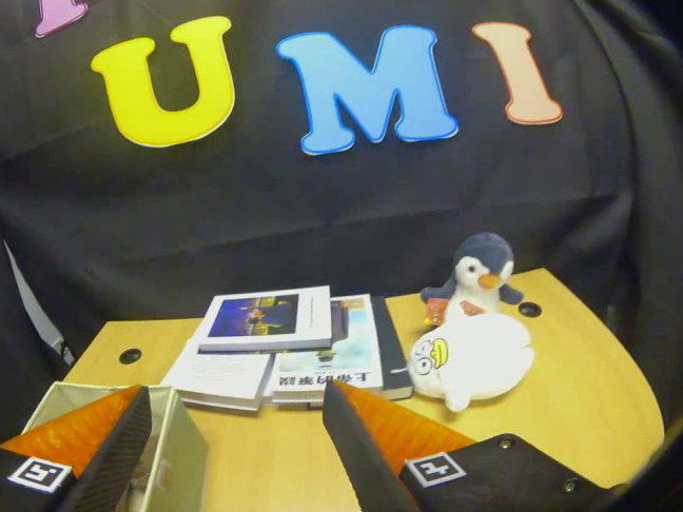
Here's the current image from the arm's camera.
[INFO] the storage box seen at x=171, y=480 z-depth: 238 mm
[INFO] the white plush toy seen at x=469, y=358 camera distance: 433 mm
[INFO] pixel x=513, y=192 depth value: 698 mm
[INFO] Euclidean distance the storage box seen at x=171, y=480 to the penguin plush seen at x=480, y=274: 503 mm
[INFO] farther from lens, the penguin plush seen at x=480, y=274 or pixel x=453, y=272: pixel x=453, y=272
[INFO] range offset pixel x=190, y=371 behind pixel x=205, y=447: 78 mm
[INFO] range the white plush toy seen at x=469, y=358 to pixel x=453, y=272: 187 mm
